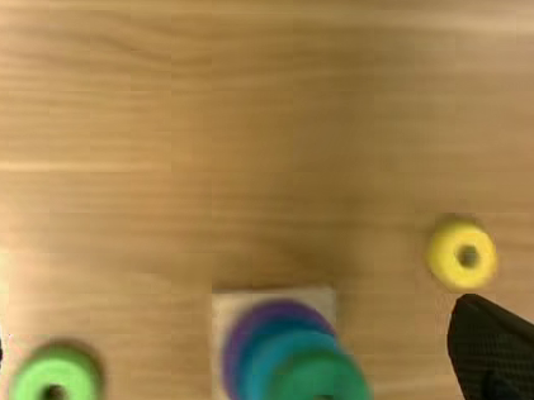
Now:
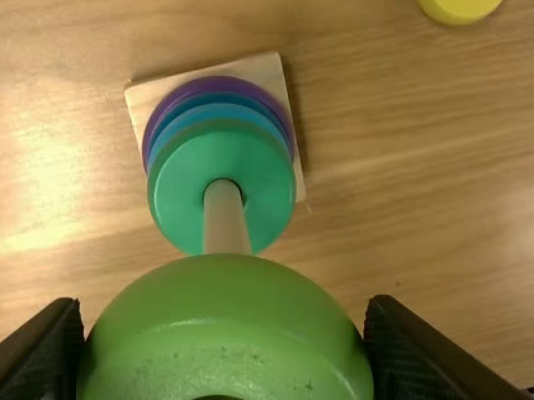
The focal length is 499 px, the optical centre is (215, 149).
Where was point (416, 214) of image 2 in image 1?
out of view
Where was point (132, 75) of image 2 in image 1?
[214, 284]
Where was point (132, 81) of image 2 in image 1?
[214, 289]
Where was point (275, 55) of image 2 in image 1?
[330, 290]
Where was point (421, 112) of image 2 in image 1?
[423, 351]
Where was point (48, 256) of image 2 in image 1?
out of view
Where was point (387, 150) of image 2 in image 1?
[396, 379]
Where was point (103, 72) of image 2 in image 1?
[190, 278]
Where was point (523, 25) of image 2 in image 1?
[496, 296]
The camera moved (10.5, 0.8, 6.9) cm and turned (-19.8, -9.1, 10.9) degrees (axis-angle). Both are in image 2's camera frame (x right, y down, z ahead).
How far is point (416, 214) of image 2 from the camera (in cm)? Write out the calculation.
In image 1: out of view, so can't triangulate
Depth by eye ≈ 30.6 cm
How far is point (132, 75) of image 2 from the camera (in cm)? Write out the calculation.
In image 1: (214, 284)
Lens distortion: small
With the camera's turn undone = (214, 284) rotated by (19.8, 9.1, -10.9) degrees = (302, 100)
Shift in x = 302 − 132 = 170 px
Pixels from centre = 302 − 215 = 87 px
Depth = (focal length × move right − pixels from centre × move ahead) / shift = (499 × 10.5 − 87 × 6.9) / 170 = (5239.5 − 600.3) / 170 = 4639.2 / 170 = 27.3 cm
